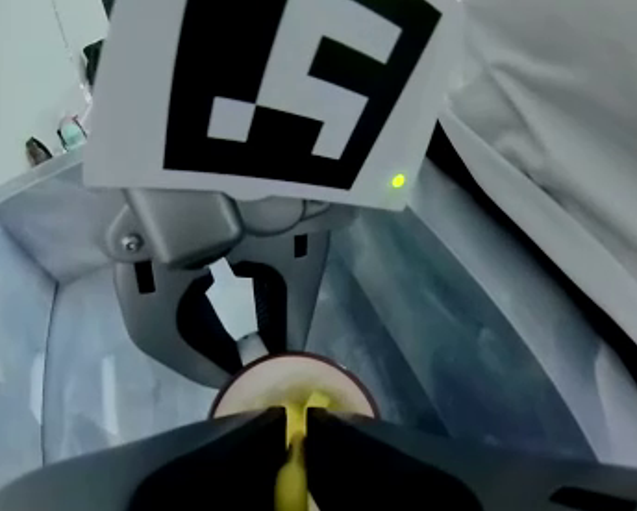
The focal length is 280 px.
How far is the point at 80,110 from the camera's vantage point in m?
1.21

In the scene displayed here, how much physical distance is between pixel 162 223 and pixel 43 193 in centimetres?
26.0

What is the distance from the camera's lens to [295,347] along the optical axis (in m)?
0.15

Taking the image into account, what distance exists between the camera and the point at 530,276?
0.12m

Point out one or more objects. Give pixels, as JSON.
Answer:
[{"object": "yellow brush", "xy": [291, 480]}]

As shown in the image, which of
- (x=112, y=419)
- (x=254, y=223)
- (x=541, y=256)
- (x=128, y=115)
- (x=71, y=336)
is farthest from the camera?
(x=71, y=336)

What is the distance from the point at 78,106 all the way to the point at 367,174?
1959 millimetres

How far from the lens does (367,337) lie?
23.0 centimetres

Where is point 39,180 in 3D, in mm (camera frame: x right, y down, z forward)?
(-267, -79, 193)

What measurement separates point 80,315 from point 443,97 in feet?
1.18

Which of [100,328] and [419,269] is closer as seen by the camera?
[419,269]

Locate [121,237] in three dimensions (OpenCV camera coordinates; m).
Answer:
(-0.073, -0.008, 0.090)

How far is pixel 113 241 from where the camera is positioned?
0.292 ft

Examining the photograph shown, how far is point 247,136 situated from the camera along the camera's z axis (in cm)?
7.1

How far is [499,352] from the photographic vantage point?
118 millimetres

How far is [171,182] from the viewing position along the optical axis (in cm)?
7.0

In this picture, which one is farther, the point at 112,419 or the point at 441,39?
the point at 112,419

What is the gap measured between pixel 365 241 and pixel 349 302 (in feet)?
0.21
